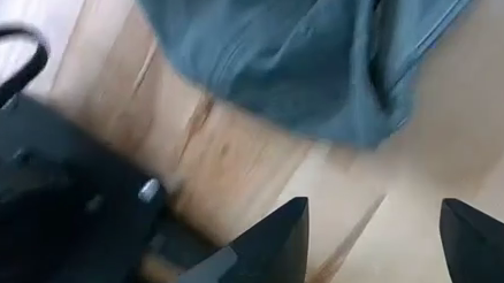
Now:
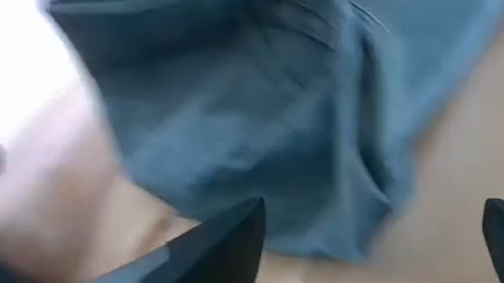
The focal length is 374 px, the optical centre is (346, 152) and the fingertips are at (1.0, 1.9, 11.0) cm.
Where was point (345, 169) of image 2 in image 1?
[356, 87]
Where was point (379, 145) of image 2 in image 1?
[387, 71]
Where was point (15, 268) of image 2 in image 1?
[99, 138]
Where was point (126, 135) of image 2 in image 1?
[164, 28]
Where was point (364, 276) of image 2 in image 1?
[377, 159]
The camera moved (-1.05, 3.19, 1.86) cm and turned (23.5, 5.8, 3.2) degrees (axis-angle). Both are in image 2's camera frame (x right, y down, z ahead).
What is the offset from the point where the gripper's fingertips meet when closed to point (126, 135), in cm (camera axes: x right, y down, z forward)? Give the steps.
In image 1: (164, 28)
Lens distortion: small
With the camera's turn undone = (164, 28) rotated by (-23.5, -5.8, -3.2) degrees = (121, 195)
Disparity in y = 195 - 135 = 60 px
Pixels from centre = 195 - 152 = 43 px
Depth = (focal length * move down - pixels from centre * move ahead) / disparity = (374 * 3.19 - 43 * 1.86) / 60 = (1193.06 - 79.98) / 60 = 1113.08 / 60 = 18.6 cm
Right of the camera = (x - centre x) * depth / focal length = (126 - 346) * 18.6 / 374 = -10.9 cm
Down from the camera = (y - centre y) * depth / focal length = (135 - 152) * 18.6 / 374 = -0.8 cm
From the fingertips = (right, down, depth) - fingertips = (-10.9, -0.8, 18.6) - (1.0, 1.9, 11.0) = (-11.9, -2.7, 7.6) cm
Between the fingers? no
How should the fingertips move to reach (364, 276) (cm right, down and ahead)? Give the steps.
In image 1: (377, 159)
Lens distortion: small
With the camera's turn undone = (377, 159) rotated by (-23.5, -5.8, -3.2) degrees = (345, 322)
Disparity in y = 322 - 276 = 46 px
Pixels from centre = 322 - 152 = 170 px
Depth = (focal length * move down - pixels from centre * move ahead) / disparity = (374 * 3.19 - 170 * 1.86) / 46 = (1193.06 - 316.2) / 46 = 876.86 / 46 = 19.1 cm
Right of the camera = (x - centre x) * depth / focal length = (364 - 346) * 19.1 / 374 = 0.9 cm
Down from the camera = (y - centre y) * depth / focal length = (276 - 152) * 19.1 / 374 = 6.3 cm
From the fingertips = (right, down, depth) - fingertips = (0.9, 6.3, 19.1) - (1.0, 1.9, 11.0) = (-0.1, 4.4, 8.1) cm
Between the fingers? no
